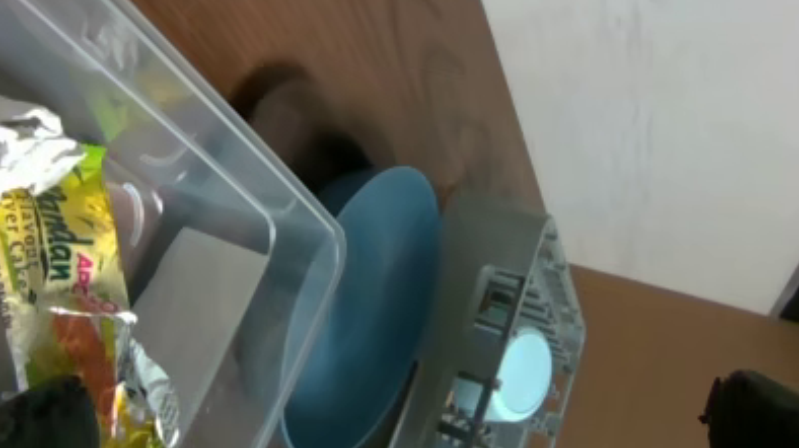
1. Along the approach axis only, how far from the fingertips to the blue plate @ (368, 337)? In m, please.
0.333
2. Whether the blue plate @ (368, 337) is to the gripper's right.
no
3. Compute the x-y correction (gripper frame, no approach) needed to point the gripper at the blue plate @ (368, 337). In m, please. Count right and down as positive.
[-0.023, 0.267]
